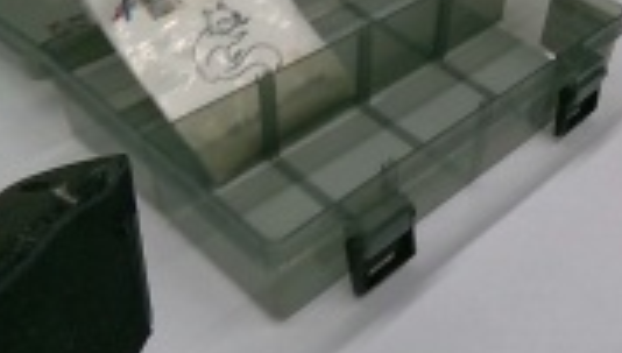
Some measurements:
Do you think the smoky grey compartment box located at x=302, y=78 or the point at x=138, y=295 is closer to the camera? The point at x=138, y=295.
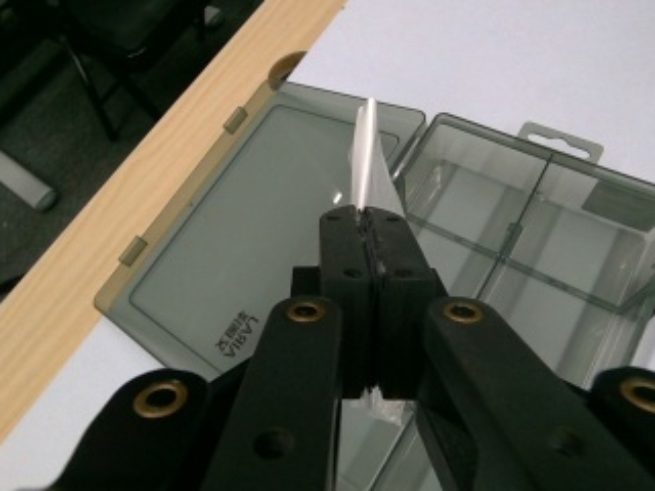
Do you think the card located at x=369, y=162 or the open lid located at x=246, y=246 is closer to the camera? The card.
